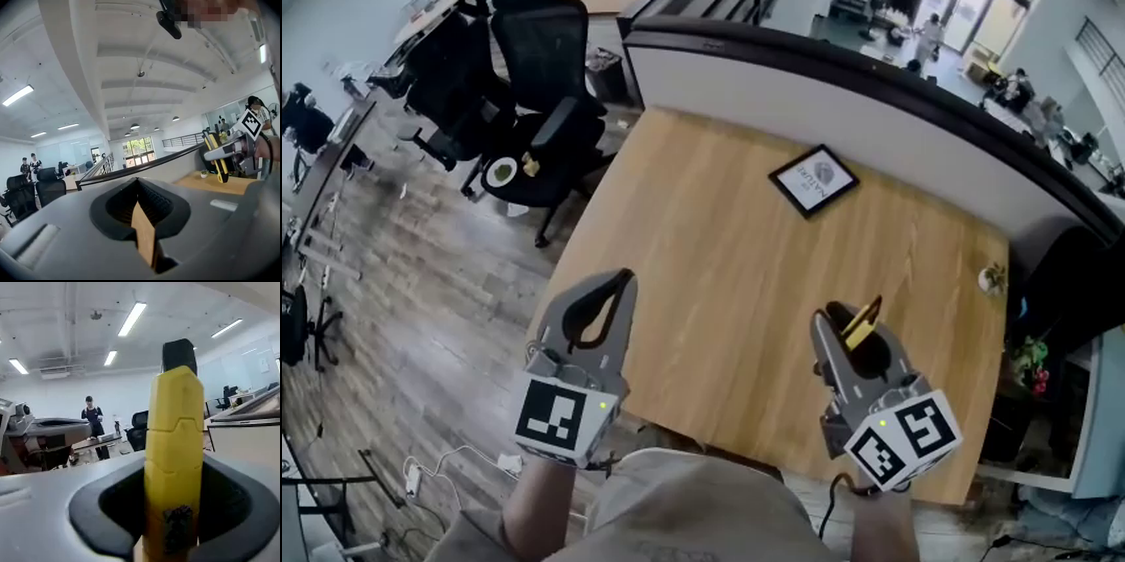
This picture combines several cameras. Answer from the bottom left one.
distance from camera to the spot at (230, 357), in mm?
4702mm.
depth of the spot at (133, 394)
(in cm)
648.2cm.
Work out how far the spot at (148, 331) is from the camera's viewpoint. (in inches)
187.7in.
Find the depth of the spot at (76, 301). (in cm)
251.2cm.
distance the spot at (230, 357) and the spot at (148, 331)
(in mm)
3129mm.
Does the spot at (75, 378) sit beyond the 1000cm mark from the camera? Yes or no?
No.
